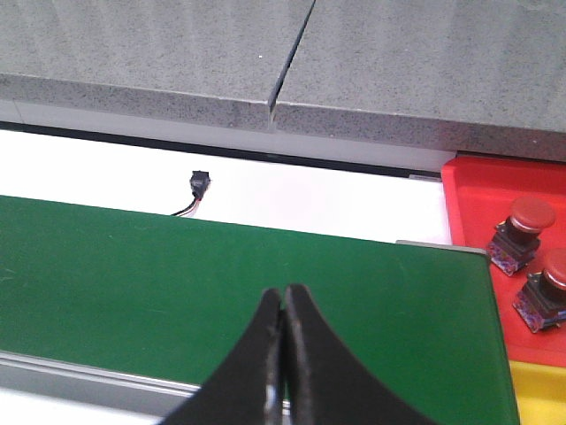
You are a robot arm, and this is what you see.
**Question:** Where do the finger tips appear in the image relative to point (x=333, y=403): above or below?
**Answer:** In the image, the finger tips are above point (x=333, y=403).

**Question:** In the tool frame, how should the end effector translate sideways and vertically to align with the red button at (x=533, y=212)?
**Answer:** It's 222 mm to the right and 76 mm down in the gripper's frame.

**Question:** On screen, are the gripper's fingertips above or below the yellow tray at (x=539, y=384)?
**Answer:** The gripper's fingertips appear above the yellow tray at (x=539, y=384) in the picture.

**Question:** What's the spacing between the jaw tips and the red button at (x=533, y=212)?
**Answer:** About 357 mm from the red button at (x=533, y=212).

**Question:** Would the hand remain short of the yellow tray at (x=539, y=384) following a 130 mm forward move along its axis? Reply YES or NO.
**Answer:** YES

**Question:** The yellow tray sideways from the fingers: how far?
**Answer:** 200 mm to the right or so.

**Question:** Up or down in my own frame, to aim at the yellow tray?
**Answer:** Down, as the camera sees it.

